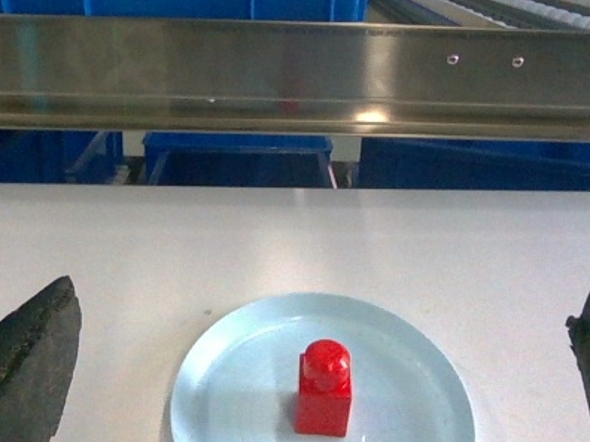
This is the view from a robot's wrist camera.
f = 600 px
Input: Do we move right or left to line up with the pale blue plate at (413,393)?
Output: right
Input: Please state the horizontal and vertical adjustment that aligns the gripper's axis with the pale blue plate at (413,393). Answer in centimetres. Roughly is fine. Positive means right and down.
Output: [8, 25]
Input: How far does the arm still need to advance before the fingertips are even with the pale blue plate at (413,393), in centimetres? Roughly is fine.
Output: 18
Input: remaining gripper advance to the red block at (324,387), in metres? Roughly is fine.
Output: 0.16
